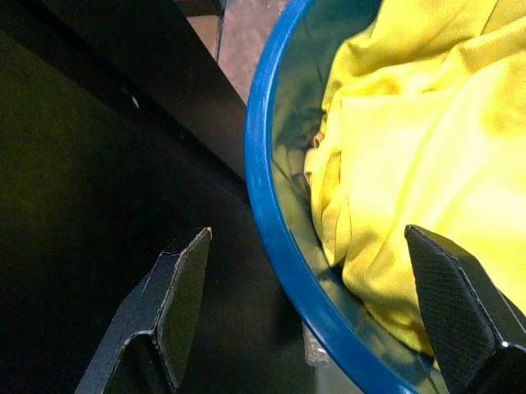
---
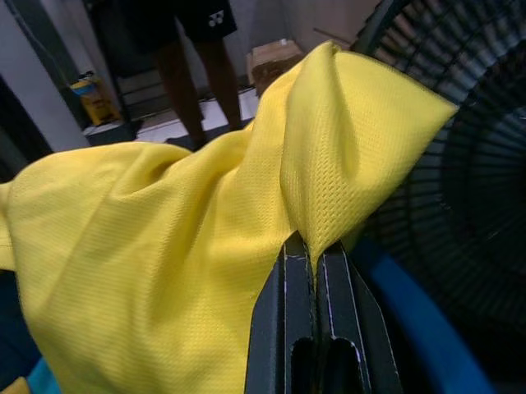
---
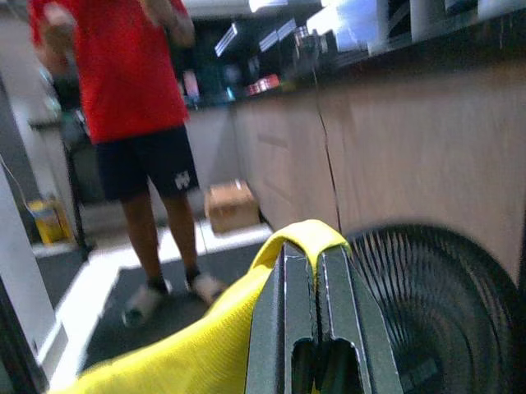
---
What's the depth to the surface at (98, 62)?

105.2 cm.

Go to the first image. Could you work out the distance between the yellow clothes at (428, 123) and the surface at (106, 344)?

20.9 cm.

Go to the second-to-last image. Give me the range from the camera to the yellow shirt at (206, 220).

14.1 cm.

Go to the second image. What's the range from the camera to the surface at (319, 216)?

9.0 cm.

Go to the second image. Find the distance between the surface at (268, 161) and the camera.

13.1 cm.

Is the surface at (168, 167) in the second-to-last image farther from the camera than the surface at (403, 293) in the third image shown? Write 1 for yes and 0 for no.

0

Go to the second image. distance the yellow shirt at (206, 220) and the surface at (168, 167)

4.6 cm.

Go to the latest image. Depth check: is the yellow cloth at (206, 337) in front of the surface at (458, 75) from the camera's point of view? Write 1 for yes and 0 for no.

1

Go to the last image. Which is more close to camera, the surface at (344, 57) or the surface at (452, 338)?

The surface at (452, 338).

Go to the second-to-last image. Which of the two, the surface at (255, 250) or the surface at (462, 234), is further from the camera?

The surface at (462, 234).

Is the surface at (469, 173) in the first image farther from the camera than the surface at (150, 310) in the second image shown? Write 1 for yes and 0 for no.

1

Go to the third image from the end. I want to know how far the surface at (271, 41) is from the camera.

18.4 cm.

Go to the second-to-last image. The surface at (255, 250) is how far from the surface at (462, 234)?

19.2 cm.

